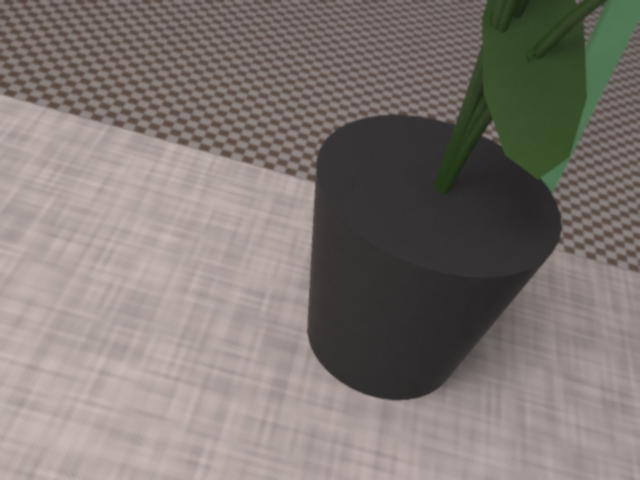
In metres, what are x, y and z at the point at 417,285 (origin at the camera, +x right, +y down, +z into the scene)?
(0.029, 0.014, 0.260)

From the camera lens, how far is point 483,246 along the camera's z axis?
0.875 ft

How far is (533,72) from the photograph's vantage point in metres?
0.242

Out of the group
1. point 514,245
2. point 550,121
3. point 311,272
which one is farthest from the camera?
point 311,272

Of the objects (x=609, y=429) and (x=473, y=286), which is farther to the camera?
(x=609, y=429)

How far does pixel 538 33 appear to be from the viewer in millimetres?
243

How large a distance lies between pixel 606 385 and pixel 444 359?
0.280 feet

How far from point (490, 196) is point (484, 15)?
6.7 cm

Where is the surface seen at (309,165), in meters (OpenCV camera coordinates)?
(-0.023, -0.163, 1.910)

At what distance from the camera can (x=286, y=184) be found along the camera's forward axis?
0.392 meters

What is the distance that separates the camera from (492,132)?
2181 millimetres

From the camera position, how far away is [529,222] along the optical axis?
0.922 feet

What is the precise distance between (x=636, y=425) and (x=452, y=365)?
0.267 feet

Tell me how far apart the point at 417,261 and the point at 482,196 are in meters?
0.045

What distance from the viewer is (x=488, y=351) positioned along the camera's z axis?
13.40 inches

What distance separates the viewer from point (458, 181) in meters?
0.290

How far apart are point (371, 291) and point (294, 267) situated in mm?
86

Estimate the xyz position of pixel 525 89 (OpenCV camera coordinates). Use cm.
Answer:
(5.7, -4.2, 24.1)

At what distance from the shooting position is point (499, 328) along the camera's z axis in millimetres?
351

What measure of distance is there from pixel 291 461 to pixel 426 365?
0.181 ft

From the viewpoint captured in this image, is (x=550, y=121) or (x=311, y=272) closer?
(x=550, y=121)

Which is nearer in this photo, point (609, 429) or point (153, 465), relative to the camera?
point (153, 465)

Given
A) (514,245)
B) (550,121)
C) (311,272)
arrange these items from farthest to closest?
(311,272) > (514,245) > (550,121)
